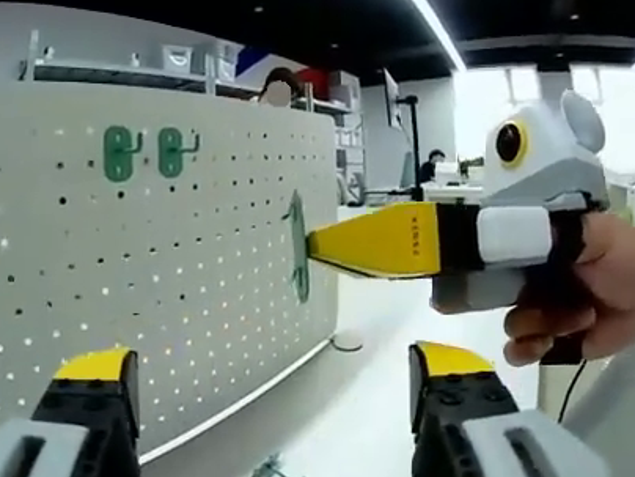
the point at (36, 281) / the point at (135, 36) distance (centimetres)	320
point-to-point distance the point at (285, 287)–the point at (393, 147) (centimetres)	518
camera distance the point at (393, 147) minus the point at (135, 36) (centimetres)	289
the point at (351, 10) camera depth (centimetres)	312
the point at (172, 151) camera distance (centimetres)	27
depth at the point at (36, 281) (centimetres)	18
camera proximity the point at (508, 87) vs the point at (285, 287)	point at (285, 287)
